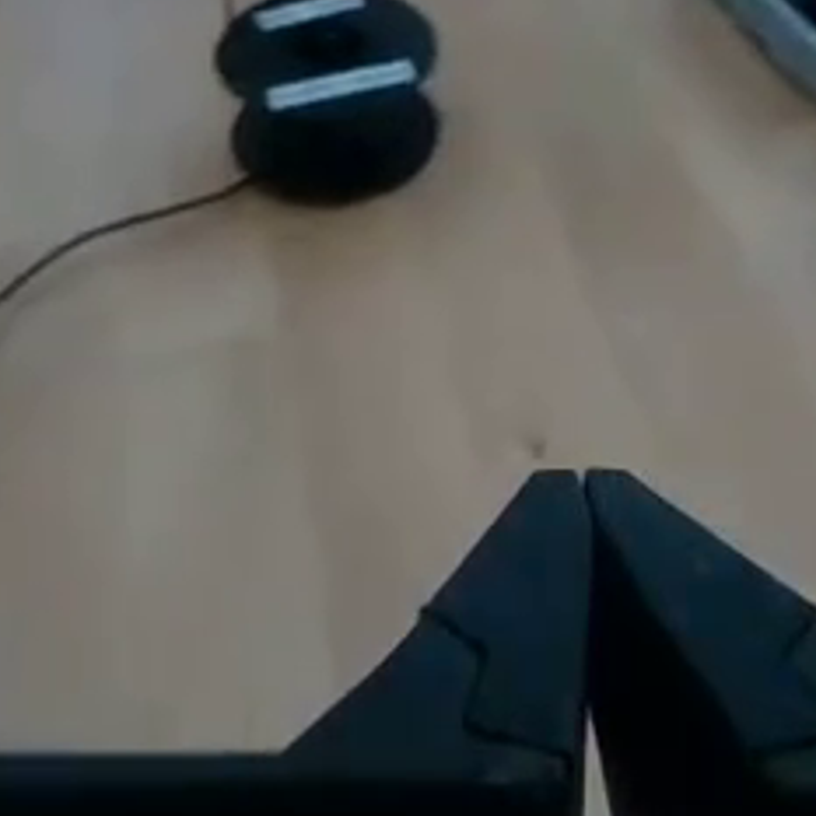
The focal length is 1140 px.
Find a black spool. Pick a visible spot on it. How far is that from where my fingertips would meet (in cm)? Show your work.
Where the fingertips would meet: at (585, 518), depth ≈ 10.9 cm
Black spool: at (327, 54), depth ≈ 34.2 cm
Forward = object depth - fingertip depth = 34.2 - 10.9 = 23.3 cm
Right of the fingertips ≈ -5.5 cm
Down from the fingertips ≈ -10.0 cm
Distance = √(forward² + right² + down²) = √(23.3² + (-5.5)² + (-10.0)²) = 25.9 cm
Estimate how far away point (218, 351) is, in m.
0.314
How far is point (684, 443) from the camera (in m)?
0.285
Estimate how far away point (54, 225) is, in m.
0.351
